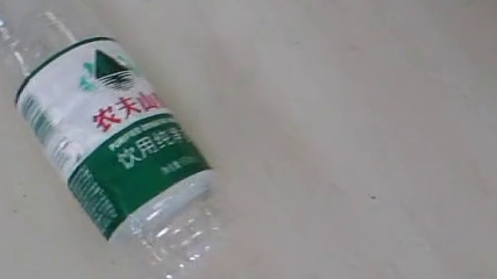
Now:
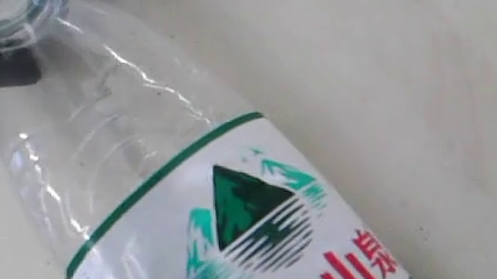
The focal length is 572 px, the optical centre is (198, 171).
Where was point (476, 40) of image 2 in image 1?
[236, 52]
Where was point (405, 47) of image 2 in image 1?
[209, 50]
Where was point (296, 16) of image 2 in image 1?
[165, 28]
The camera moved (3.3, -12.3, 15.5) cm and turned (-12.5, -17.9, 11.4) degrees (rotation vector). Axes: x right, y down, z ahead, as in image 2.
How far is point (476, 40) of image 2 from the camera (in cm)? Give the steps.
In image 1: (236, 52)
Lens distortion: small
Without the rotation = (236, 52) rotated by (12.5, 17.9, -11.4) degrees = (393, -126)
Parallax in y = -126 - 40 = -166 px
Pixels from centre = -126 - 171 = -297 px
Depth = (focal length * move down - pixels from centre * move ahead) / parallax = (572 * (-12.3) - (-297) * 15.5) / (-166) = (-7035.6 - (-4603.5)) / (-166) = -2432.1 / (-166) = 14.7 cm
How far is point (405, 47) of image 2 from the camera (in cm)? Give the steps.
In image 1: (209, 50)
Lens distortion: small
Without the rotation = (209, 50) rotated by (12.5, 17.9, -11.4) degrees = (361, -119)
Parallax in y = -119 - 47 = -166 px
Pixels from centre = -119 - 171 = -290 px
Depth = (focal length * move down - pixels from centre * move ahead) / parallax = (572 * (-12.3) - (-290) * 15.5) / (-166) = (-7035.6 - (-4495)) / (-166) = -2540.6 / (-166) = 15.3 cm
